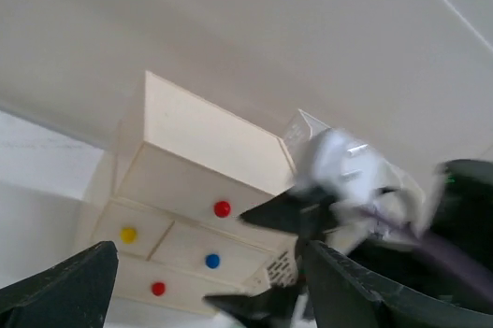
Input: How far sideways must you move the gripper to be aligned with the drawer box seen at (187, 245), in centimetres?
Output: Approximately 3.6 cm to the left.
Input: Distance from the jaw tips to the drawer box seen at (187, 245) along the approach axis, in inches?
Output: 6.5 in in the pointing direction.
